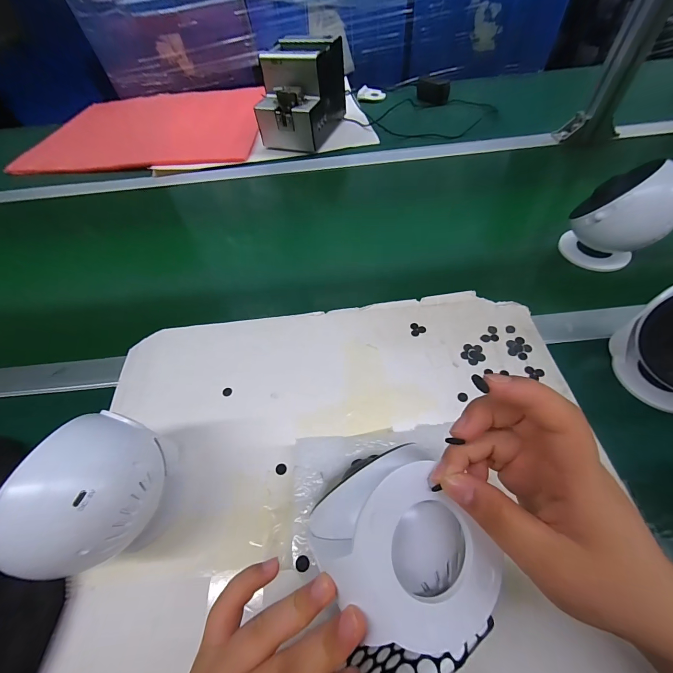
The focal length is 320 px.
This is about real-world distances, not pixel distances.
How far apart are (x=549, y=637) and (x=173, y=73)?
1.279m

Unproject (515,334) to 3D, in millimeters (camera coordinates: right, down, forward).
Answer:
(210, -2, 372)

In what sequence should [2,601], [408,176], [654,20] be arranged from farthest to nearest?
[408,176] → [654,20] → [2,601]

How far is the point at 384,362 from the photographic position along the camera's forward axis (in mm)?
364

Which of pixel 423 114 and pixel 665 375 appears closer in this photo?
pixel 665 375

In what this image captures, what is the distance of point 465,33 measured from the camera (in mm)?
857

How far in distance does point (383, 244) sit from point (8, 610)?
4.099 feet

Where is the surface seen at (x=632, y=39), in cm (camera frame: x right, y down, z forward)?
(47.5, -47.7, 50.9)

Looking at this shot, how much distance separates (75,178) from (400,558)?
0.997m

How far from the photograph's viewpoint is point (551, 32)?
83.9 centimetres

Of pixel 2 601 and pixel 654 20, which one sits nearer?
pixel 2 601

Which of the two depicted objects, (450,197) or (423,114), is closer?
(423,114)

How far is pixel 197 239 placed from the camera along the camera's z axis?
1295 millimetres

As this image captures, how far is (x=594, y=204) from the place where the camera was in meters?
0.389

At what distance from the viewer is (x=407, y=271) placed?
1.292 meters

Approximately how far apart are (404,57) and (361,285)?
74.4 cm

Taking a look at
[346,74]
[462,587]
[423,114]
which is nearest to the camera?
[462,587]

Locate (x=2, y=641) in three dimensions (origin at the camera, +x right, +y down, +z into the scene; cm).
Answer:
(-27.4, 24.9, 26.0)

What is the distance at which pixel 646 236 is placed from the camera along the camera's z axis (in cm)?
36.8

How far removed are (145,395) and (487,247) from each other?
1224mm

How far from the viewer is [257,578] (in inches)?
7.19

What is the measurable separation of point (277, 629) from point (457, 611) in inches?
3.58

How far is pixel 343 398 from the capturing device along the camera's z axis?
1.134ft
